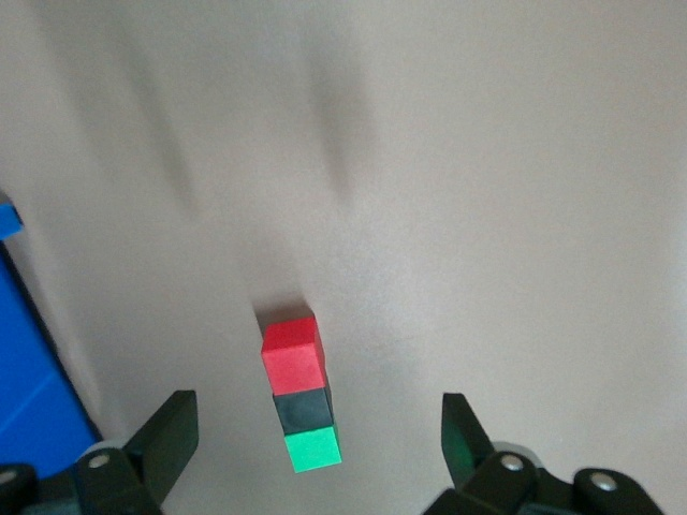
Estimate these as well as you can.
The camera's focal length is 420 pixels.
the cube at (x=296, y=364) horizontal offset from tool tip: left by 0.017 m
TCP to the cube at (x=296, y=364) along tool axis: 0.065 m
